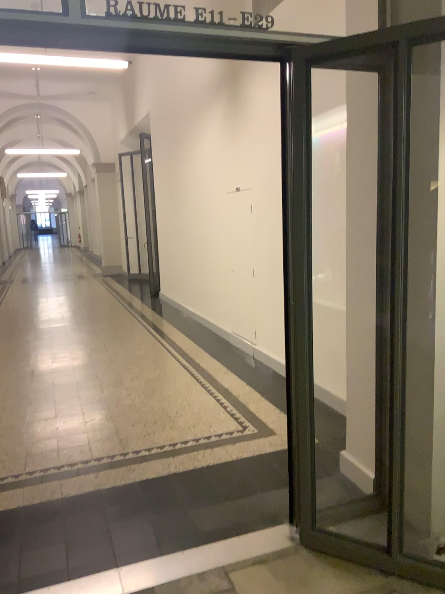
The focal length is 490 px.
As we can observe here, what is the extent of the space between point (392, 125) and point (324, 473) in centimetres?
187

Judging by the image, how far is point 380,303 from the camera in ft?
6.17

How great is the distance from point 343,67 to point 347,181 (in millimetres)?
508

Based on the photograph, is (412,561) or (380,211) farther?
(412,561)

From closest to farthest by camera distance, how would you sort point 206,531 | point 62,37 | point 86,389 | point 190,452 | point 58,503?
1. point 62,37
2. point 206,531
3. point 58,503
4. point 190,452
5. point 86,389

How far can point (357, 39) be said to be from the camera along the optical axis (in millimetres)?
1984

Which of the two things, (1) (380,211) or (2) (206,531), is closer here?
(1) (380,211)

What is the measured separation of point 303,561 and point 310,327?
102 centimetres

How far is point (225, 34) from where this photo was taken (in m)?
1.90

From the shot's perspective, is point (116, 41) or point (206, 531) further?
point (206, 531)

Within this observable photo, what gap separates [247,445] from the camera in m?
3.20

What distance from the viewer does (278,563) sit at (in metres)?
2.13

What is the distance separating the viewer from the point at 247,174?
4852 millimetres

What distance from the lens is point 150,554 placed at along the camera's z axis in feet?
7.18

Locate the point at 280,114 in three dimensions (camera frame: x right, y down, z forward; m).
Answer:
(0.24, -0.72, 2.01)

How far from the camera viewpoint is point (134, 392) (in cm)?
426

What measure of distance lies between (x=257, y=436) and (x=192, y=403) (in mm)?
789

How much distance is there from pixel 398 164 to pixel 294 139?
412 mm

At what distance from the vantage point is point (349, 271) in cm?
193

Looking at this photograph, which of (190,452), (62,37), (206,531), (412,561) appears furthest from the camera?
(190,452)

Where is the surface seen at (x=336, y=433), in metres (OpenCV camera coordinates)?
(0.70, 0.87, 2.99)

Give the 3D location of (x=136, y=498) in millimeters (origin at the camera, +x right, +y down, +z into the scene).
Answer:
(-451, 1107, 2619)

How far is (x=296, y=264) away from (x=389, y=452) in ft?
2.75
